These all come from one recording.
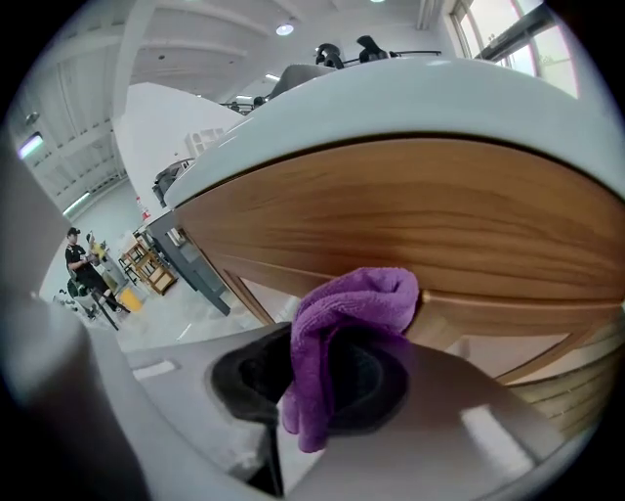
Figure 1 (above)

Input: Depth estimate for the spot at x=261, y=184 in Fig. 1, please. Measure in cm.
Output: 9 centimetres.
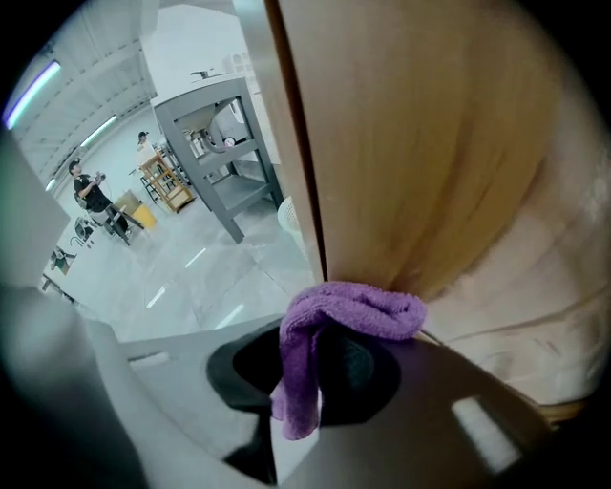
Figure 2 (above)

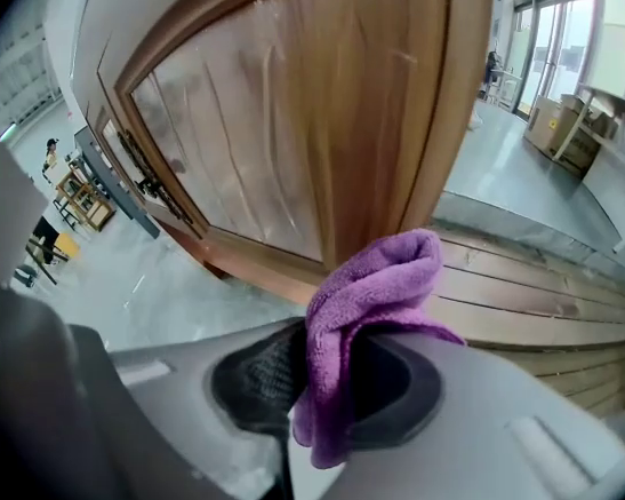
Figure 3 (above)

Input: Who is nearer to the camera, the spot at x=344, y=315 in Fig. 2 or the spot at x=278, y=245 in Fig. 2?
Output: Going with the spot at x=344, y=315 in Fig. 2.
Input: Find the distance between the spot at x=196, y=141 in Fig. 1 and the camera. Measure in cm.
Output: I'd say 245 centimetres.
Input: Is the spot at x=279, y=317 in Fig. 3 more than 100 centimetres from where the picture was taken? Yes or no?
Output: No.
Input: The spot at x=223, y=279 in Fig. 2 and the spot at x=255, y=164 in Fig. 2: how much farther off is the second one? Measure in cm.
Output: 20 centimetres more distance.
